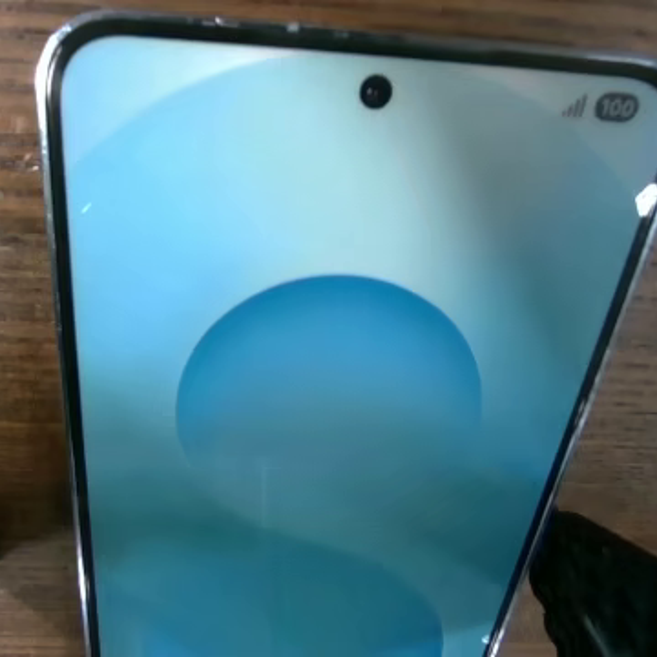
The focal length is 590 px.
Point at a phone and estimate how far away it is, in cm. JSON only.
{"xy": [358, 207], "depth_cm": 6.8}
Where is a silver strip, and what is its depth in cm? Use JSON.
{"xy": [458, 46], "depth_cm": 6.3}
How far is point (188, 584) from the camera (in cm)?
9.4
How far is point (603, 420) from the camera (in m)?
0.094
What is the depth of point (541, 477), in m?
0.087
